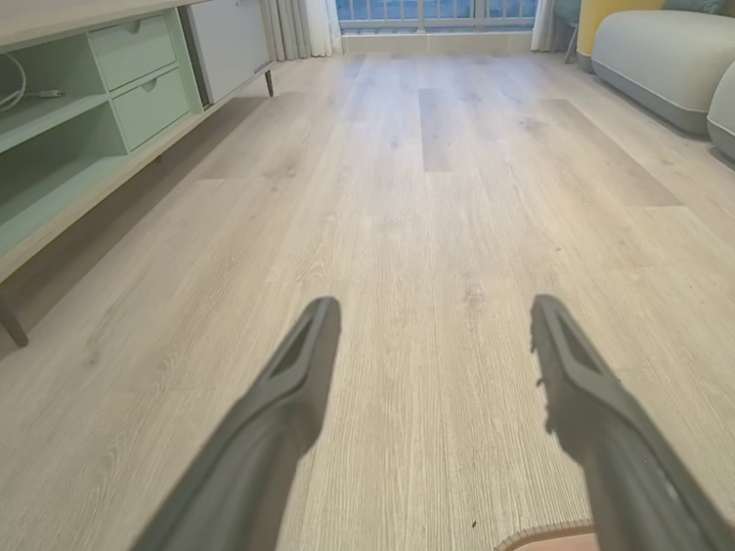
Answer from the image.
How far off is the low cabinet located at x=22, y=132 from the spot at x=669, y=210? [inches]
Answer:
59.3 in
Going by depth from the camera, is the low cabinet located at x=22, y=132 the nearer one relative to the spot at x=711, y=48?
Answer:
yes
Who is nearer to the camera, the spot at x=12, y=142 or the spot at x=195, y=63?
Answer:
the spot at x=12, y=142
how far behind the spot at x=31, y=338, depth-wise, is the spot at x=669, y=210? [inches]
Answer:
6.5 in
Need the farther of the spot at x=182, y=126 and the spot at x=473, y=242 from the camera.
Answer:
the spot at x=182, y=126
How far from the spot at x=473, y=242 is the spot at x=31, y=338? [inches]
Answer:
37.5 in
